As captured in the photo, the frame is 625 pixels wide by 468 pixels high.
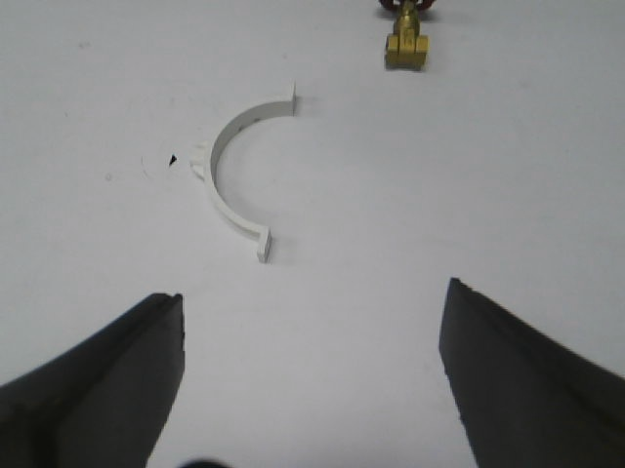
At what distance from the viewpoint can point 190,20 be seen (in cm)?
45.2

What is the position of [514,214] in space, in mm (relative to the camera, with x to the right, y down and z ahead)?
(154, 2, 368)

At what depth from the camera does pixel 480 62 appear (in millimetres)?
430

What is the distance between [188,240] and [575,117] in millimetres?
332

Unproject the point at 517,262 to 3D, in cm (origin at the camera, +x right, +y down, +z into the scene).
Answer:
(14.9, 3.7, 35.3)

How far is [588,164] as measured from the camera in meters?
0.39

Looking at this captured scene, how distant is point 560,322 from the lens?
334 mm

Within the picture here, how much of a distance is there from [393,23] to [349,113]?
0.358ft

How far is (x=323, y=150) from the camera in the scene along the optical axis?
0.40 m

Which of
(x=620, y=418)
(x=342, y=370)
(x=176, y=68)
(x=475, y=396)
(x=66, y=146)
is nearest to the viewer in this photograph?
(x=620, y=418)

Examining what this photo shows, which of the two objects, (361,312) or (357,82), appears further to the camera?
(357,82)

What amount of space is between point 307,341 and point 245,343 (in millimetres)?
42

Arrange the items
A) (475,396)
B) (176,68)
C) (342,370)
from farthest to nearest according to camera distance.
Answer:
(176,68), (342,370), (475,396)

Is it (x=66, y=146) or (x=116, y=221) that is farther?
(x=66, y=146)

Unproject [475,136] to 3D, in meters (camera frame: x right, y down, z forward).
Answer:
(0.134, -0.063, 0.398)

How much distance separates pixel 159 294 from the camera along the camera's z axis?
109 mm

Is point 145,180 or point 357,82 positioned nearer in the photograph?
point 145,180

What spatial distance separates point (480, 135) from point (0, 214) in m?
0.39

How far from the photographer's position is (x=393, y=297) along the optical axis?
13.52 inches

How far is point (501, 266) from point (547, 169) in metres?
0.10

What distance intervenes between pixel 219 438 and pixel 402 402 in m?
0.12

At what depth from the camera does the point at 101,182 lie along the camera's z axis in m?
0.38

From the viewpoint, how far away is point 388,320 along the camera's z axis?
0.34 m
